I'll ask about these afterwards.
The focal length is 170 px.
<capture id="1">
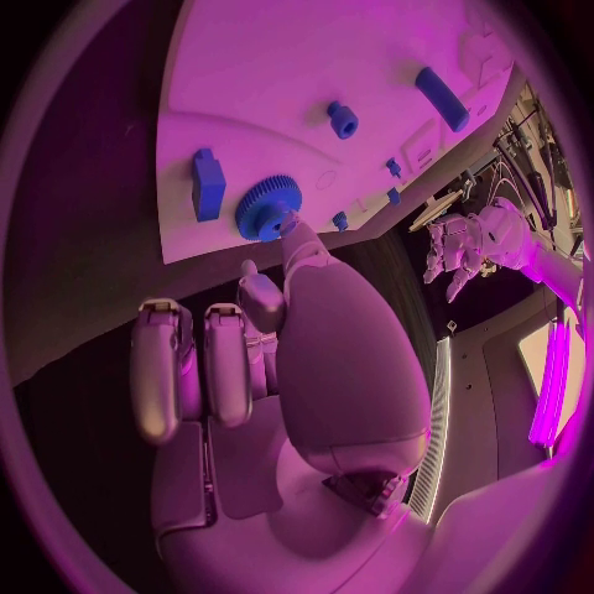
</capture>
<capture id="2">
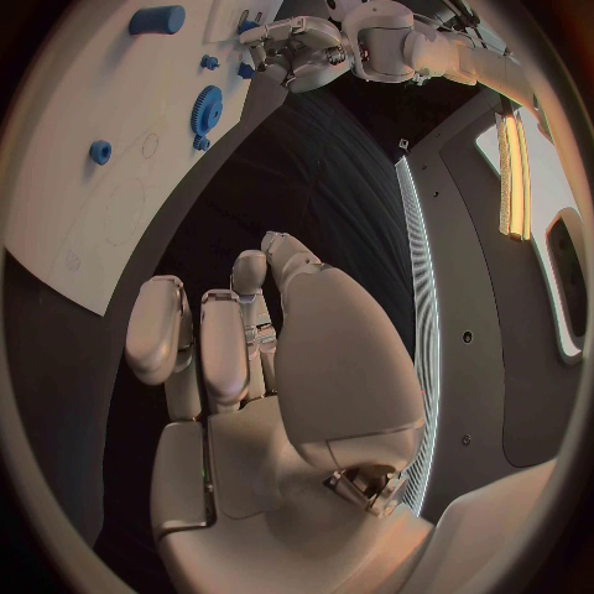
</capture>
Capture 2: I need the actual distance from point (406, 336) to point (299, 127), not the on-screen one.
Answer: Approximately 160.2 cm
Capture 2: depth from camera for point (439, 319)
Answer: Approximately 119.8 cm
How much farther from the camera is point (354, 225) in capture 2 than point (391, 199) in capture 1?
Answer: 82.3 cm
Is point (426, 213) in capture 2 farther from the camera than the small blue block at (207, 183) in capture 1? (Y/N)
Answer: Y
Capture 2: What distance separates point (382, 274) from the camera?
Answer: Approximately 115.2 cm
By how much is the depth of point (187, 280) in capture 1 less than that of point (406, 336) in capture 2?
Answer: 102.8 cm
